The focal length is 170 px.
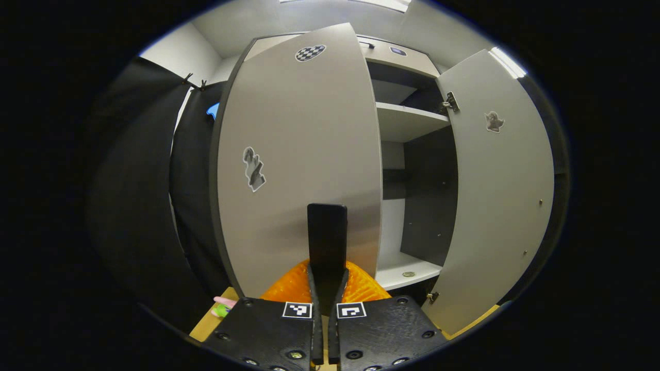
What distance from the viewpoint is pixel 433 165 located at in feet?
1.23

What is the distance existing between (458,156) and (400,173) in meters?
0.28

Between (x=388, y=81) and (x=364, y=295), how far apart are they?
497 millimetres

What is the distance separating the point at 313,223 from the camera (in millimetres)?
130

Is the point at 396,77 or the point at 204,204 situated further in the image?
the point at 204,204

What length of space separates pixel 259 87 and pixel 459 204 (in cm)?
44.0

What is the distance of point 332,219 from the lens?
0.13 metres

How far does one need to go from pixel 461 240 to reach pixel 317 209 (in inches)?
13.06

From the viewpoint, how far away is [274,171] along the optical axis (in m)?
0.18

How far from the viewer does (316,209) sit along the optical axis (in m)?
0.13

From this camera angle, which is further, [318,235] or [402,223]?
[402,223]

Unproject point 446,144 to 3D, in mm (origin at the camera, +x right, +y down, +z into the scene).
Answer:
(282, -118, 309)

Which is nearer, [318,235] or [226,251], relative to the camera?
[318,235]

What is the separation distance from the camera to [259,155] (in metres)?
0.18

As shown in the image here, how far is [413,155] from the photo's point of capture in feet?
1.56

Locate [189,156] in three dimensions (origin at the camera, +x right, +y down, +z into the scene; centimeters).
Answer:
(-63.9, -16.3, 54.8)

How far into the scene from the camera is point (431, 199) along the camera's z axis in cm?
38.8
